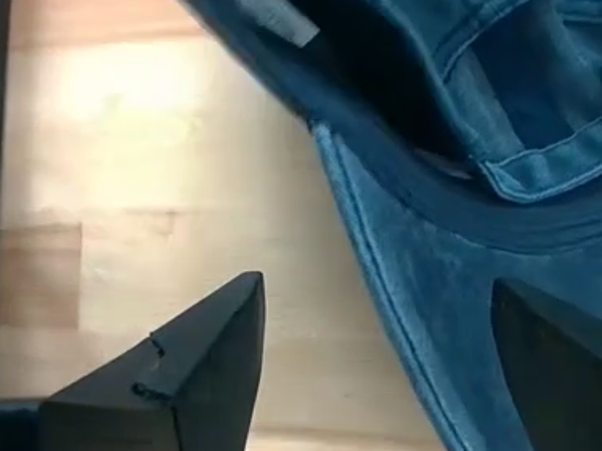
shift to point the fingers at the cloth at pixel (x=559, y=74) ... 0.060 m right, 0.039 m up
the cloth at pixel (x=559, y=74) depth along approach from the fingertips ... 0.072 m
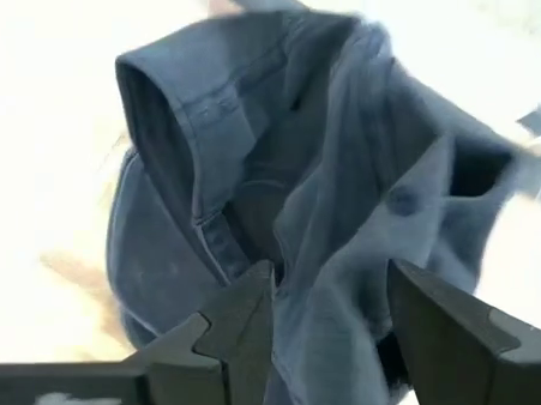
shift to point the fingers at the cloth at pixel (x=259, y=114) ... 0.029 m left, 0.036 m up
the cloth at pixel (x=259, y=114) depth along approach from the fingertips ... 0.079 m
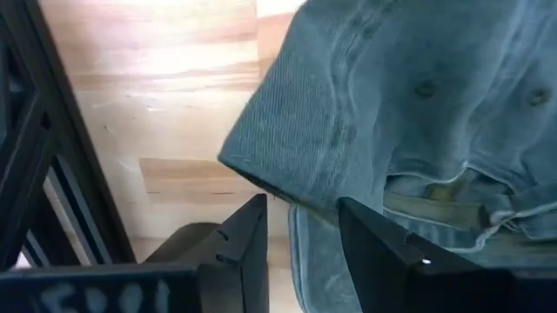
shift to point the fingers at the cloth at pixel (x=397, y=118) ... 0.047 m right, 0.027 m up
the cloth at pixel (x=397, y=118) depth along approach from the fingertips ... 0.039 m
